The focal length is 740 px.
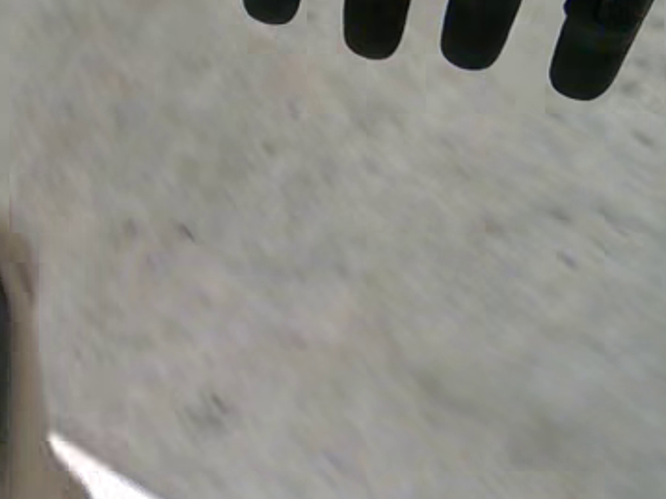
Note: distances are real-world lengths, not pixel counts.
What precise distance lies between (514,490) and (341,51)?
0.976 feet

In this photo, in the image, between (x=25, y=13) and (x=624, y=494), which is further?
(x=25, y=13)

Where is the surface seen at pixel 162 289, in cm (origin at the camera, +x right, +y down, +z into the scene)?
(-11.6, 2.7, 49.1)

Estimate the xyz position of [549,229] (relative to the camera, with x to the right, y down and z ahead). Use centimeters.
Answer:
(12.9, -1.1, 46.5)

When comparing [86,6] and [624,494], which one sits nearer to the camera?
[624,494]

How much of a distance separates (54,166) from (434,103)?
0.262 meters

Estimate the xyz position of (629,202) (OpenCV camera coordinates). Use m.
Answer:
(0.174, -0.027, 0.461)

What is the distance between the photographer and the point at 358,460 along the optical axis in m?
0.467

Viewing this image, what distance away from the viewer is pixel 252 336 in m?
0.481

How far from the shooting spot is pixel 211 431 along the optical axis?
0.479 meters

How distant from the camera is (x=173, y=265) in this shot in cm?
49.1

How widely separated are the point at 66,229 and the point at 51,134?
6.9 cm

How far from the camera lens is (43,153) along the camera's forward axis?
0.509 m

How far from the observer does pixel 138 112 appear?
504mm

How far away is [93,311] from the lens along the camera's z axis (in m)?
0.495

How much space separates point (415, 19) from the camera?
48.6 cm

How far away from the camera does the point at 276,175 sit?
19.22 inches

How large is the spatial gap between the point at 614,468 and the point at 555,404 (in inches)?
1.96

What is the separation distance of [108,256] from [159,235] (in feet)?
0.129

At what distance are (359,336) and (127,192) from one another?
0.613 feet
